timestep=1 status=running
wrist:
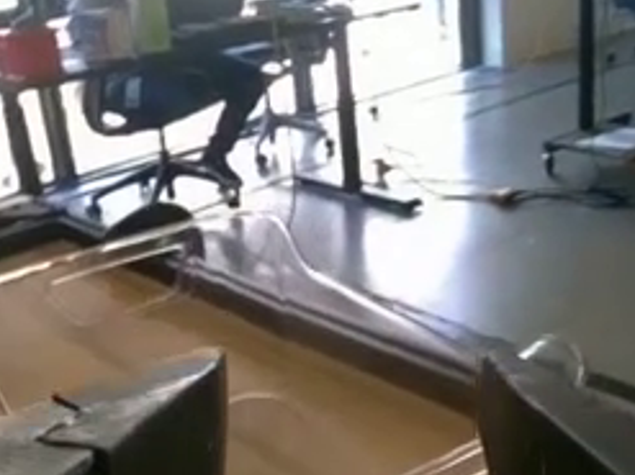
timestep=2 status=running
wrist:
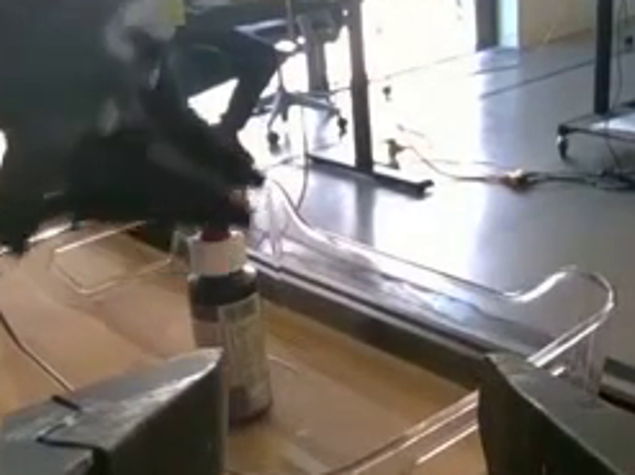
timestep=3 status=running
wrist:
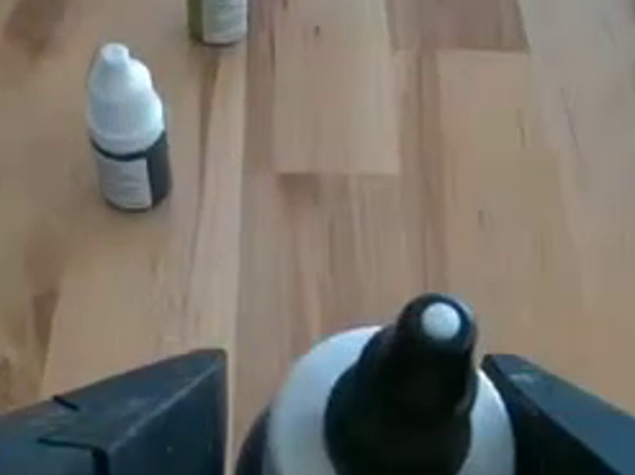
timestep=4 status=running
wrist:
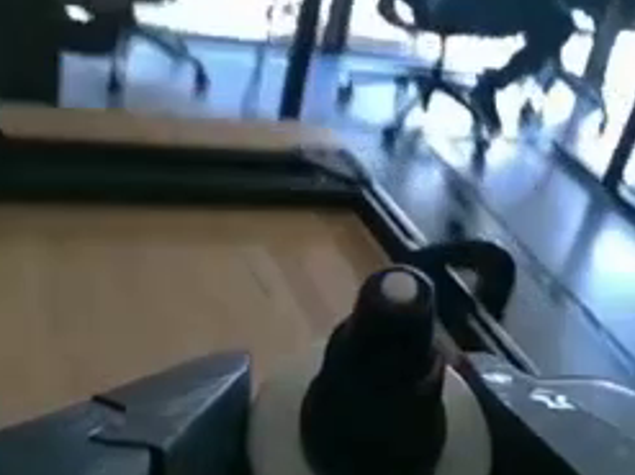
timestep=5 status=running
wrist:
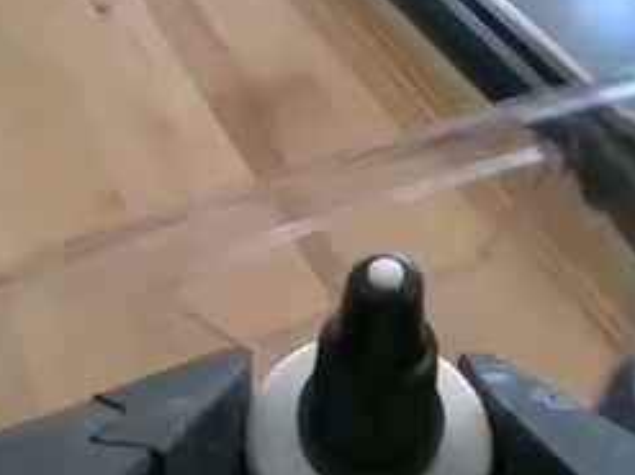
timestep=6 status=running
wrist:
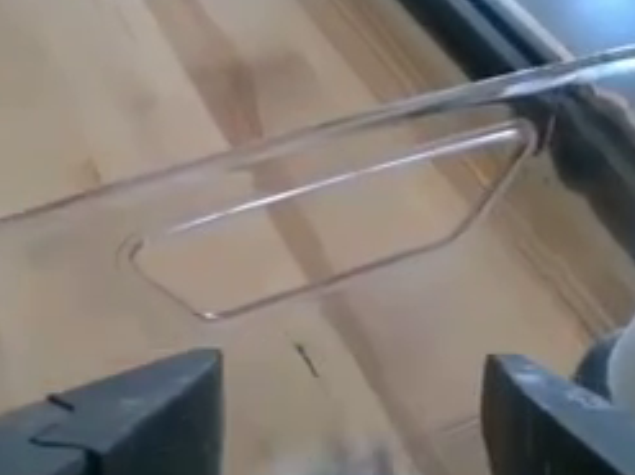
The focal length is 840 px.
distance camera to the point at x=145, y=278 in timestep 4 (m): 0.54
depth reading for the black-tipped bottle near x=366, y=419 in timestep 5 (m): 0.08
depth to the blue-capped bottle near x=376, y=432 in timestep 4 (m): 0.08
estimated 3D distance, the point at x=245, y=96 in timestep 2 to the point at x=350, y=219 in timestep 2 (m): 0.71
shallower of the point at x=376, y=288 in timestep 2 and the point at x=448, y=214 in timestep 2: point at x=376, y=288 in timestep 2
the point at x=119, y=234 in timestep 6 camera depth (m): 0.25
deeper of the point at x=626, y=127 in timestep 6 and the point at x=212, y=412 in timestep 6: point at x=626, y=127 in timestep 6
